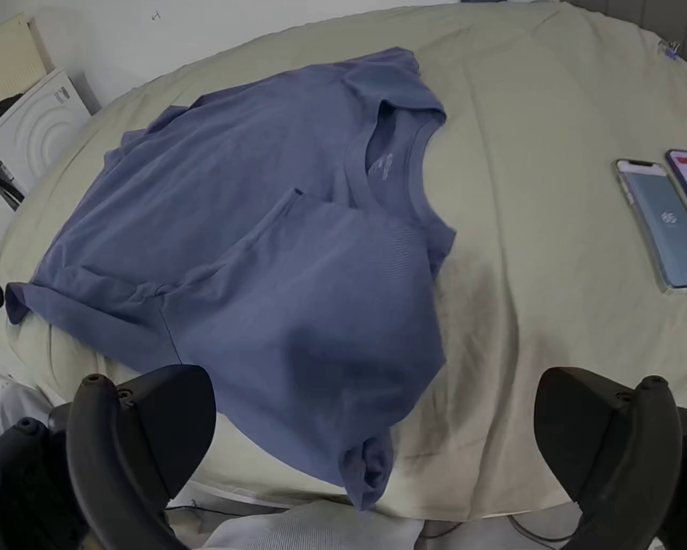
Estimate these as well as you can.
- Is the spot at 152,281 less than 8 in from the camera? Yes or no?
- No
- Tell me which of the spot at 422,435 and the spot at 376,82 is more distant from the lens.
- The spot at 376,82 is deeper.
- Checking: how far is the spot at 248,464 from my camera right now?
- I'd estimate 6.8 in.
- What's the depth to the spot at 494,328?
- Its depth is about 6.7 in.
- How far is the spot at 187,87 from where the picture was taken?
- The spot at 187,87 sits about 24.9 in away.
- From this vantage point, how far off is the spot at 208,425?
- Roughly 4.2 in.
